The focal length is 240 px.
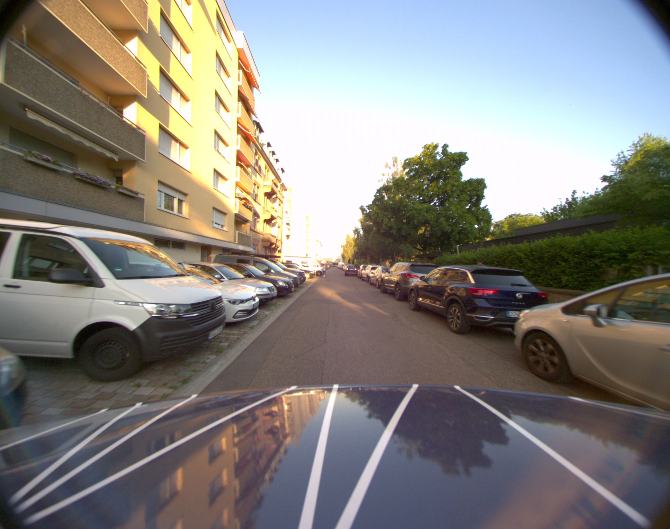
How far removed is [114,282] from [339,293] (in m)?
10.6

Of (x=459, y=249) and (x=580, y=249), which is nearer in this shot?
(x=580, y=249)

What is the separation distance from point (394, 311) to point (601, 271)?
6237 millimetres

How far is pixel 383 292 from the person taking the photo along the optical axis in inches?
490

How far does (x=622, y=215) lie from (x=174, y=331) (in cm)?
1383

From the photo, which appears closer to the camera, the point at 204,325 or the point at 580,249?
the point at 204,325

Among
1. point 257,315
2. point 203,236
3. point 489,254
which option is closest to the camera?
point 257,315

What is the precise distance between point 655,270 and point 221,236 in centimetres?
2086

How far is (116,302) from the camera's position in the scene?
2.95 m

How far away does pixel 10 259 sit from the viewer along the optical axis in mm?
2941

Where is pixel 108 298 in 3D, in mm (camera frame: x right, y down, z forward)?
(-2846, 390, 2935)

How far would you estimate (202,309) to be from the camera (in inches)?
148

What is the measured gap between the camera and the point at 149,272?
149 inches

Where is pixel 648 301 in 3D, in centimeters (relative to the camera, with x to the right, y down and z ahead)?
(297, 32, 224)

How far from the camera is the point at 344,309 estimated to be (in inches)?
338

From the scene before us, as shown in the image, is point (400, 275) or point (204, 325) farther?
point (400, 275)

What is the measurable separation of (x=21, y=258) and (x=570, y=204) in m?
66.5

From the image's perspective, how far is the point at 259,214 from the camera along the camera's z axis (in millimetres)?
27239

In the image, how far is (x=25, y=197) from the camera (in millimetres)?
6286

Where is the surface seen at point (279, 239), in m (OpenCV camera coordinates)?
(-8.50, -4.22, 35.43)

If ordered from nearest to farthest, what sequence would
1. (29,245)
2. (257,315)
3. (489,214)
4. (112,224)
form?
1. (29,245)
2. (257,315)
3. (112,224)
4. (489,214)

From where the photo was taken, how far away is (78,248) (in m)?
3.20

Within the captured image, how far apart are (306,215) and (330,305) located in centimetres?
5069
